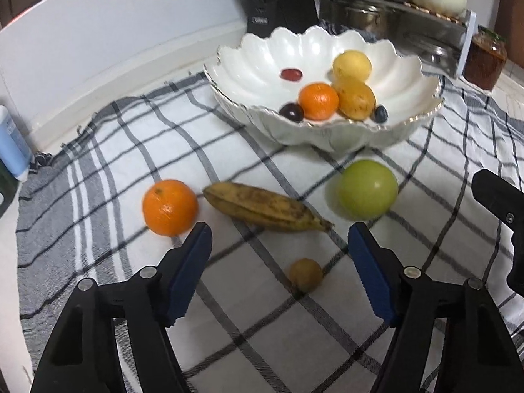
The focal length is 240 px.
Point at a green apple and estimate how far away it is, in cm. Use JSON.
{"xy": [368, 189], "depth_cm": 16.1}
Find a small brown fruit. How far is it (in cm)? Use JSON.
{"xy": [306, 274], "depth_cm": 14.1}
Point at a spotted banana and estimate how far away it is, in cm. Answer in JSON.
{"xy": [267, 208], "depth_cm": 17.0}
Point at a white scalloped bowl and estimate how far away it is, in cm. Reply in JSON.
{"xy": [406, 130], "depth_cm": 18.2}
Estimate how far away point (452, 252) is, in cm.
15.5
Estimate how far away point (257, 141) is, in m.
0.26
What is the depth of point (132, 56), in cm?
35.3
